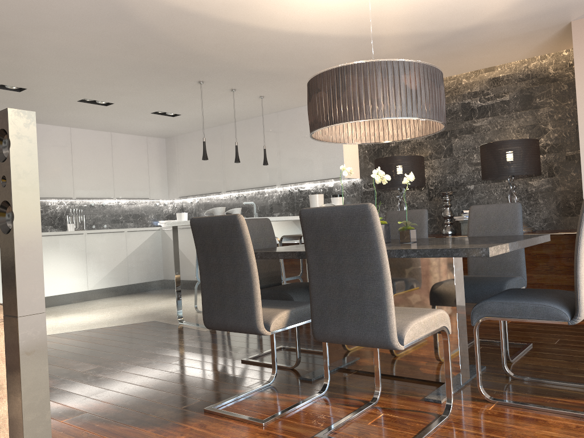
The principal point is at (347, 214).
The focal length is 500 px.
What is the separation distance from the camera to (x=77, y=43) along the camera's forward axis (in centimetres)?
413

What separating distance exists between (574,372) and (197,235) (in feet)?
7.03

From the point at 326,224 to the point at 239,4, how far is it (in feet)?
7.67

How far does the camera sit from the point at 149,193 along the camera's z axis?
8220mm

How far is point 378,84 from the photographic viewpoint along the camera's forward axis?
8.41 feet

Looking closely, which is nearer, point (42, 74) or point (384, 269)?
point (384, 269)

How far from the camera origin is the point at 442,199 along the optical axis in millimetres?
5673

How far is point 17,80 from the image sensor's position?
16.4 ft

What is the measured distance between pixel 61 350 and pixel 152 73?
272 centimetres

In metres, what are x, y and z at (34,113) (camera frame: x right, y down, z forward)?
(-0.90, -0.29, 1.45)

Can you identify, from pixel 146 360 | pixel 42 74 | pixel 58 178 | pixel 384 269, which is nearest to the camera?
pixel 384 269

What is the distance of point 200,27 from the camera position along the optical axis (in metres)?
3.95

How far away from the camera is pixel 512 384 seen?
8.59 ft

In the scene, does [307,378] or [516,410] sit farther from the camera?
[307,378]

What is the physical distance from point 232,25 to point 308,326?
2.58 meters

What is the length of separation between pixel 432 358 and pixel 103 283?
6038mm

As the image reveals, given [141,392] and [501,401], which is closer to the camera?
[501,401]

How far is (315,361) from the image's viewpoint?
10.7 ft

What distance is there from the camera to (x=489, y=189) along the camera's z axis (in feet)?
18.7

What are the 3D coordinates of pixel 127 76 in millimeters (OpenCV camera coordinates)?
(-2216, -1391, 5063)

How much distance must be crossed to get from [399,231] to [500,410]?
1.05 m

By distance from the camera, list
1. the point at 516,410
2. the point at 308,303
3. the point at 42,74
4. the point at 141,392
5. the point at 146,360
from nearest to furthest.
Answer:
the point at 516,410 → the point at 308,303 → the point at 141,392 → the point at 146,360 → the point at 42,74

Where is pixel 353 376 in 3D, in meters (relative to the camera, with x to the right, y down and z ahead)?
(0.04, 0.94, 2.92)
